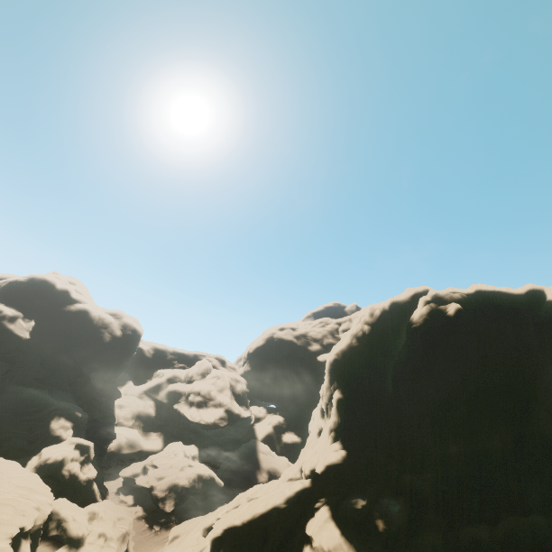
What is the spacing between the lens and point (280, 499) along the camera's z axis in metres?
27.9

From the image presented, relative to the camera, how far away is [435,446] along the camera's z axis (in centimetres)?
3006

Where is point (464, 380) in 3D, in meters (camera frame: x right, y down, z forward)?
(18.36, 10.13, 28.14)

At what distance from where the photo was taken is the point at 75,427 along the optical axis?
5235 cm

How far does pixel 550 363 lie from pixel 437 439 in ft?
47.6

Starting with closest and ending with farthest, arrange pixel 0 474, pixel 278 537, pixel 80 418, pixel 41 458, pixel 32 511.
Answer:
pixel 278 537 < pixel 32 511 < pixel 0 474 < pixel 41 458 < pixel 80 418

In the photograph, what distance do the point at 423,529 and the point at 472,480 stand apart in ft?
21.2

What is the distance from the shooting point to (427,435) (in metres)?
30.1

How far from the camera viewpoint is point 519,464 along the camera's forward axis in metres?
26.6

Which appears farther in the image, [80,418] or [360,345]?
[80,418]

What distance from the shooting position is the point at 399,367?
98.1 ft

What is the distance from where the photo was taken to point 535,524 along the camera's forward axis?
2302cm

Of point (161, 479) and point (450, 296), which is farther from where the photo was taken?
point (161, 479)

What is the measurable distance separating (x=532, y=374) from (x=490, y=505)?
1210 centimetres

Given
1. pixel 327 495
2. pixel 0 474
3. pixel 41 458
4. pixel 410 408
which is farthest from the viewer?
pixel 41 458

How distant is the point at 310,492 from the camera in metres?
28.8

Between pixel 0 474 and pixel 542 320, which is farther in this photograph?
pixel 0 474

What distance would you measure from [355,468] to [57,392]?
197ft

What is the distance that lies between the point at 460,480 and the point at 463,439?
11.5 ft

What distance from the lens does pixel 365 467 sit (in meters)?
28.8

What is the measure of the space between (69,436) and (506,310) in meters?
66.7

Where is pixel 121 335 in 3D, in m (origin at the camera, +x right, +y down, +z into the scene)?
(-40.36, 15.73, 75.72)

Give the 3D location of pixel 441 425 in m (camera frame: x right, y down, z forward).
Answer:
(16.57, 14.94, 29.05)
